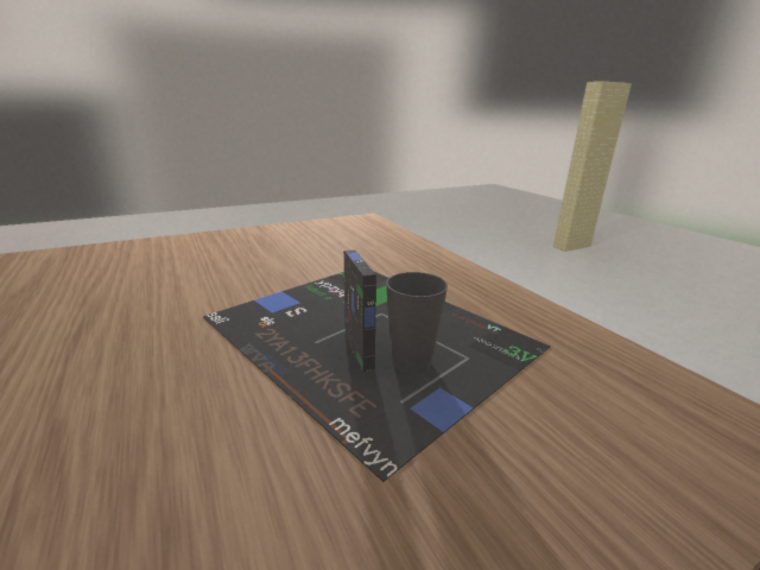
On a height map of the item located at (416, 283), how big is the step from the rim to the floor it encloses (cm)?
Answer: 9.7 centimetres.
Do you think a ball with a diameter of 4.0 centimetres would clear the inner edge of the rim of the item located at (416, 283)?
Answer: Yes.
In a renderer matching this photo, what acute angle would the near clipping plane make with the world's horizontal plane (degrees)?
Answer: 66 deg.
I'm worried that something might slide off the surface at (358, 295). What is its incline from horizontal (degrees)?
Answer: 90 deg.
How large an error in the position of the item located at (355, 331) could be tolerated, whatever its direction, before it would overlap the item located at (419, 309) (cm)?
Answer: 1.3 centimetres.
